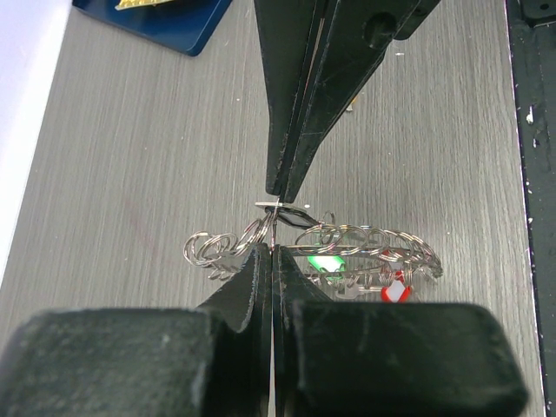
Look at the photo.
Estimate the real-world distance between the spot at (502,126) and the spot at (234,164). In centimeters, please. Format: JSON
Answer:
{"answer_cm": 27.3}
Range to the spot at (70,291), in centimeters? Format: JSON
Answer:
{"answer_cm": 47.1}
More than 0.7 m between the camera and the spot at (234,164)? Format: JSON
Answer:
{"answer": false}
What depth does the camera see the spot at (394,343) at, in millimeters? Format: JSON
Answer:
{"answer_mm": 32}
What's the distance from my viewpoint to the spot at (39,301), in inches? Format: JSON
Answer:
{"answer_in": 19.4}
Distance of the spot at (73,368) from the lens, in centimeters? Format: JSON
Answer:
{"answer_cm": 3.1}
